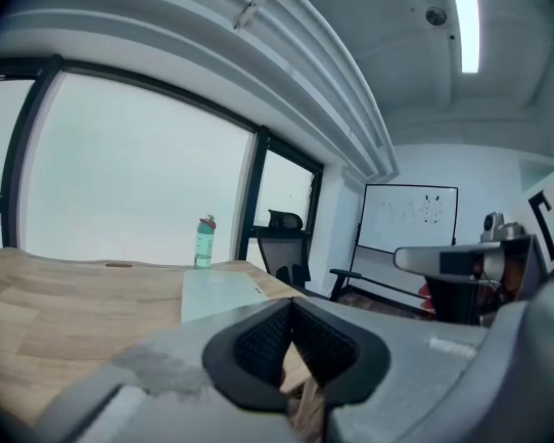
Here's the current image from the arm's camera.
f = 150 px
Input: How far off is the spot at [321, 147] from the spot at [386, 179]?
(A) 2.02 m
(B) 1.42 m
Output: (B)
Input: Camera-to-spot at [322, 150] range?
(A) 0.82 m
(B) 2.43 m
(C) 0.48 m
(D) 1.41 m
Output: (D)
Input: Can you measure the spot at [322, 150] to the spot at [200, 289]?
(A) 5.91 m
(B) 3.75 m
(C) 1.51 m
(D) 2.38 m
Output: (C)
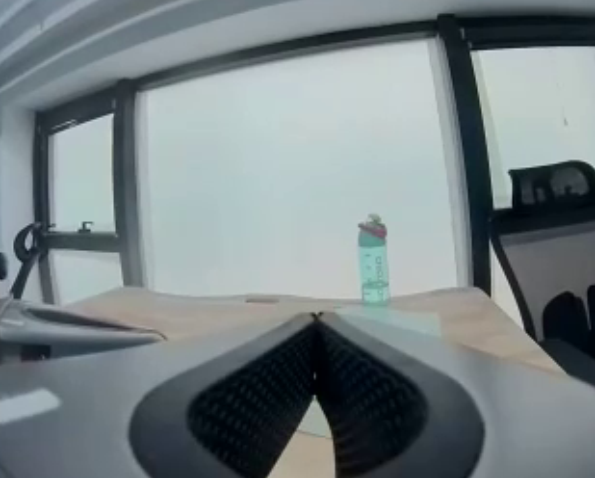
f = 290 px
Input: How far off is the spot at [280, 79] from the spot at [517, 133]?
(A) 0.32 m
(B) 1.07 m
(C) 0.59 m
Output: (B)
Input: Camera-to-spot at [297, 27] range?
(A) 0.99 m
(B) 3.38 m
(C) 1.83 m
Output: (A)
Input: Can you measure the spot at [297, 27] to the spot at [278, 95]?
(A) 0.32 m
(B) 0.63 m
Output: (A)
